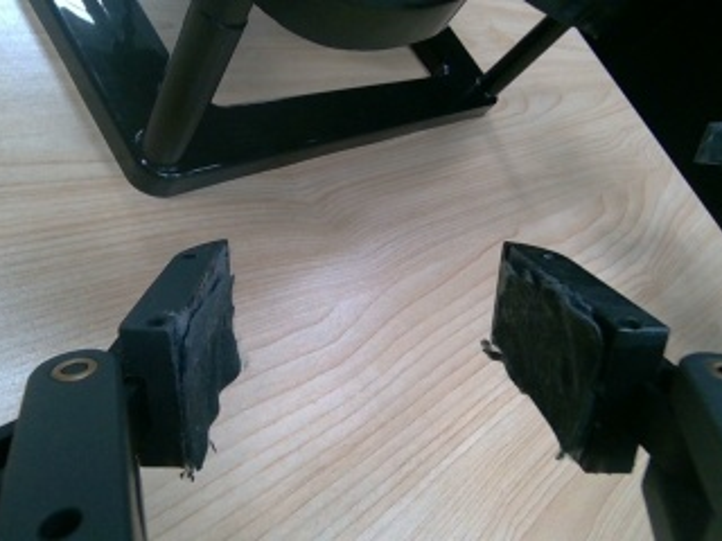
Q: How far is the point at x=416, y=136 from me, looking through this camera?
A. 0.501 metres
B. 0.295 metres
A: B
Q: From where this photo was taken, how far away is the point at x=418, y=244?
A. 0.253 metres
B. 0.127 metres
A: A
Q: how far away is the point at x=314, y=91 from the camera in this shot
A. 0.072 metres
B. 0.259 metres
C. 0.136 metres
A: B
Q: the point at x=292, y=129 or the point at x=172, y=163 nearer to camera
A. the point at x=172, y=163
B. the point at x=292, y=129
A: A
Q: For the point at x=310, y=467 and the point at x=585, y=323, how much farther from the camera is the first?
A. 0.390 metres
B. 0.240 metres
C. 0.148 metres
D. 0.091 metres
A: D
